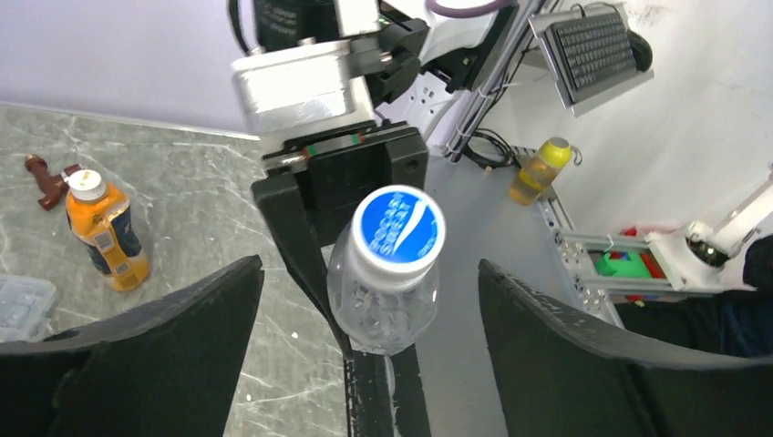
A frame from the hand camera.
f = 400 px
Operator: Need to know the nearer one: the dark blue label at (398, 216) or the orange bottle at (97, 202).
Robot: The dark blue label sits closer.
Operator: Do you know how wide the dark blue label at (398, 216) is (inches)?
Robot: Probably around 0.9 in.
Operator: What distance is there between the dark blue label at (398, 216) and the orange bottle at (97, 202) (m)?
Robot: Roughly 0.452 m in a straight line.
